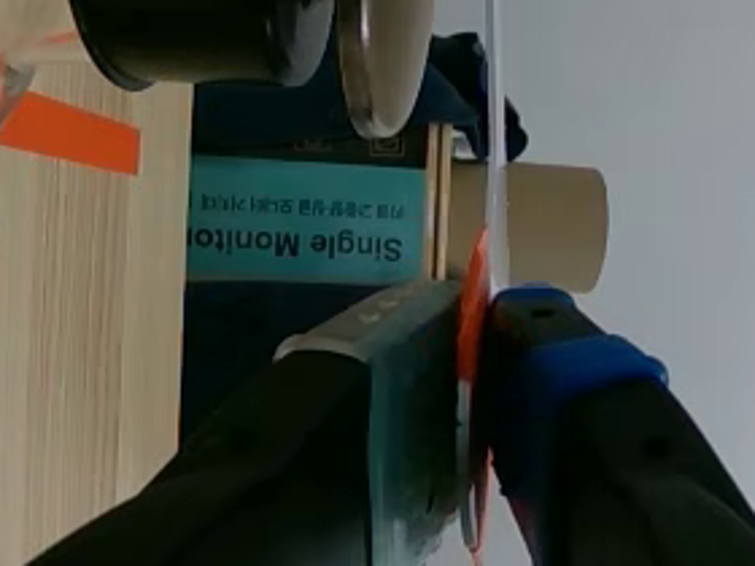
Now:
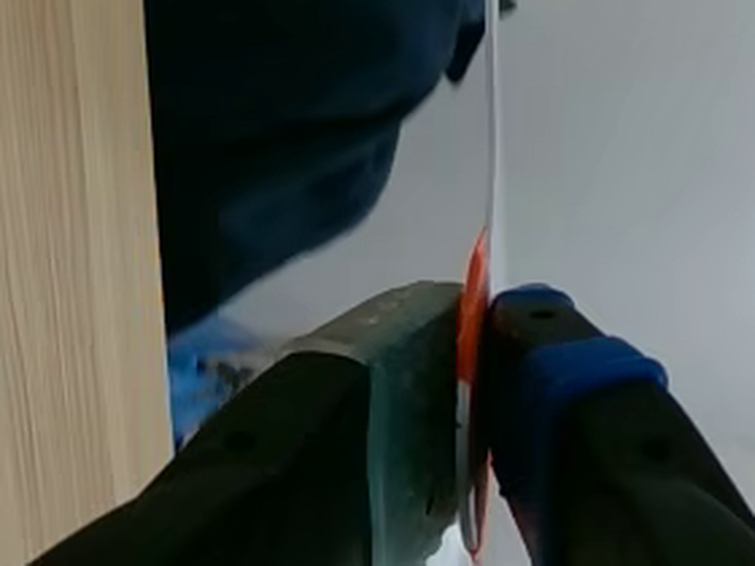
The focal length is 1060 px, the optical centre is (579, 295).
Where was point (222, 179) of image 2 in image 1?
hidden
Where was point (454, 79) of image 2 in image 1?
hidden
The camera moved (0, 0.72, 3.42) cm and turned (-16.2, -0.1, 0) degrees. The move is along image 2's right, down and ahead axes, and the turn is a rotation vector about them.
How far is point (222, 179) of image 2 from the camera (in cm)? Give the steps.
Same point in image 1: hidden, so can't triangulate
Depth ≈ 57.2 cm
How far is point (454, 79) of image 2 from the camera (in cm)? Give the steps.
Same point in image 1: hidden, so can't triangulate
Depth ≈ 70.4 cm
